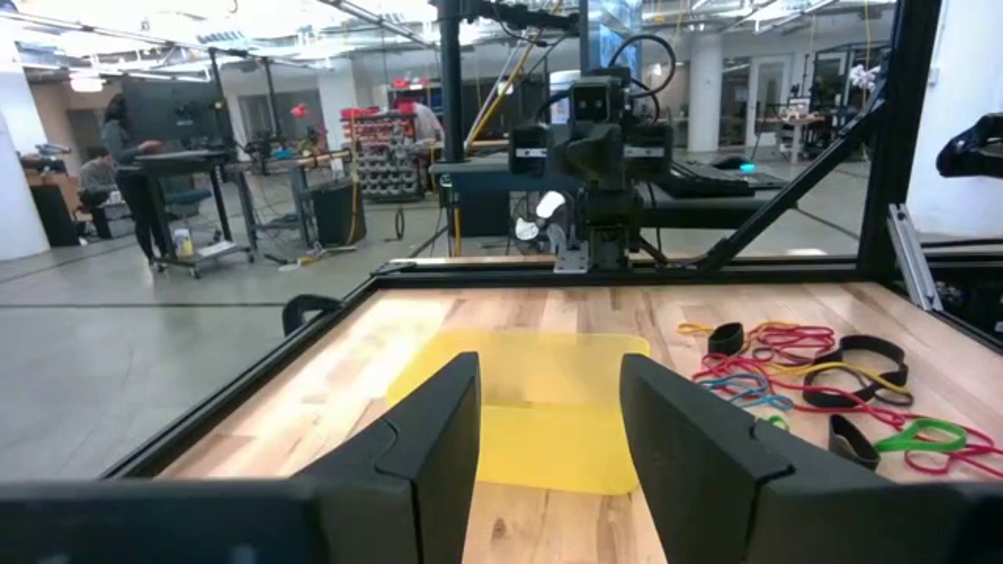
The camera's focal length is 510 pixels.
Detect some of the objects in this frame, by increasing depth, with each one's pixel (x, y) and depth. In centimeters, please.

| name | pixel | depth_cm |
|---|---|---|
| yellow plastic sheet | [550, 415] | 33.6 |
| black velcro strap | [881, 347] | 46.6 |
| red cord | [778, 340] | 49.8 |
| black rolling cart | [157, 166] | 322.8 |
| storage bin rack | [387, 168] | 412.9 |

